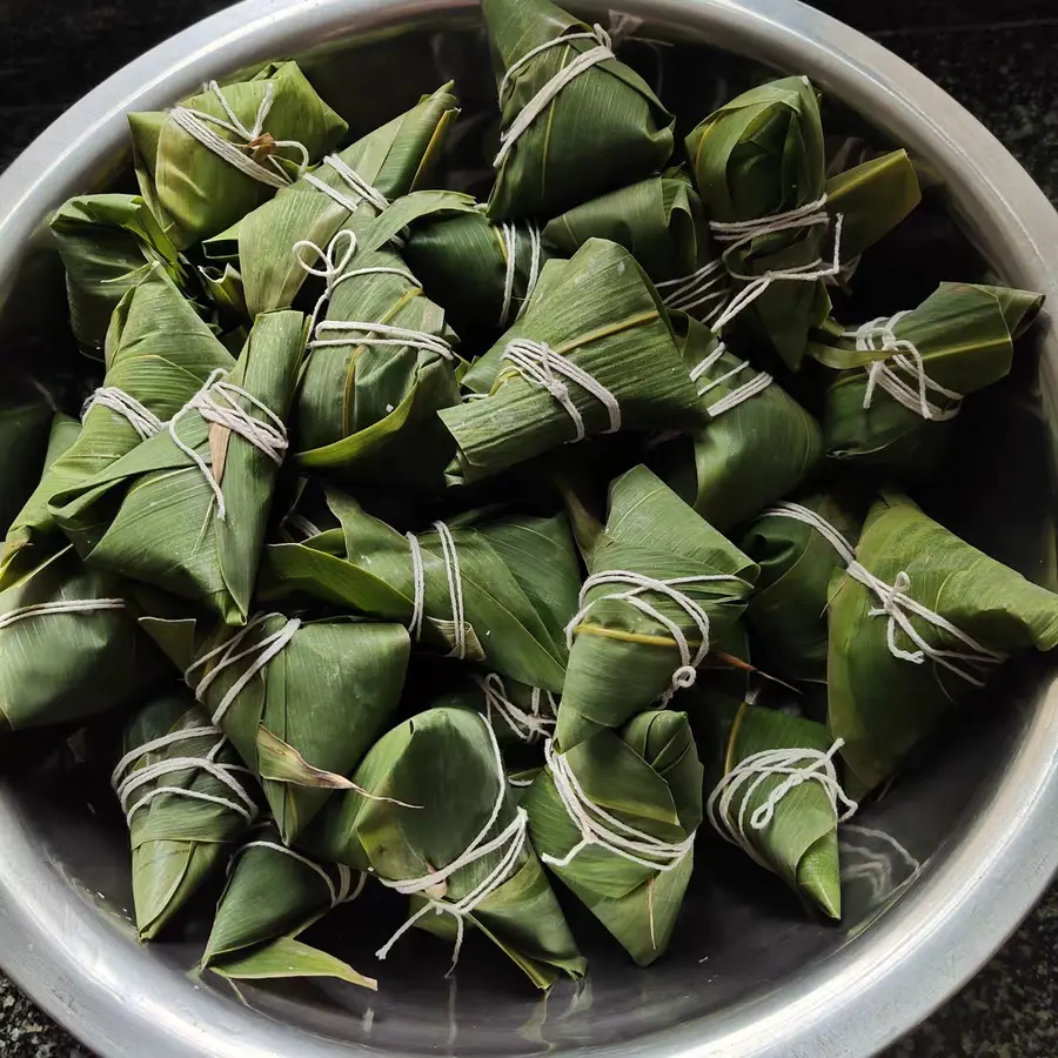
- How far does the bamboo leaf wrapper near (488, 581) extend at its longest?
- 4.3 in
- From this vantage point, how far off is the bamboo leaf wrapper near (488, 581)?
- 21.6 in
